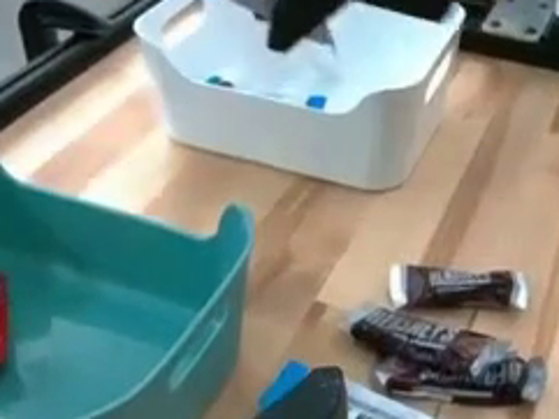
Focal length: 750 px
Could you check which is nearer to the camera, the spot at (98, 142) or the spot at (126, 239)? The spot at (126, 239)
Find the depth of the spot at (532, 112). A rough figure will do. Write numbers in words. Twenty-two inches
Does the spot at (270, 415) sit beyond the 6 inches mark from the camera? No
Give me the depth of the spot at (425, 339). A rough figure will do. Write numbers in words. Fourteen inches
Looking at this photo, what's the depth of the spot at (425, 278)? A rough figure will do. Write numbers in words. Sixteen inches
Report the point-to-point distance between the spot at (425, 339) and the spot at (98, 142). A rough figure will do. Write numbers in words. Eleven inches
